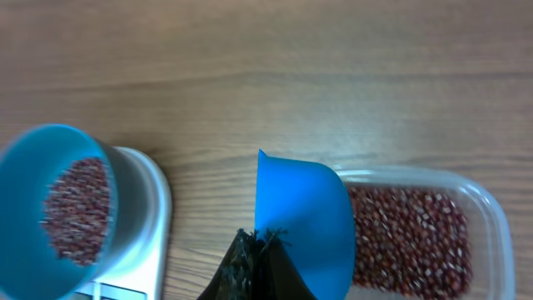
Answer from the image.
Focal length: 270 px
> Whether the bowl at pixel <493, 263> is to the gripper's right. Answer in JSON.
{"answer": true}
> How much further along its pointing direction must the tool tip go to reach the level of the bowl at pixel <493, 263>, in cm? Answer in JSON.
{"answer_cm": 6.8}
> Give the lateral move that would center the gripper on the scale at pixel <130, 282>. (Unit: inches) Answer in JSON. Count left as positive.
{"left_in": 6.1}
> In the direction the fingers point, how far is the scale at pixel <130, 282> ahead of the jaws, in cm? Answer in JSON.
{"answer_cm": 14.3}
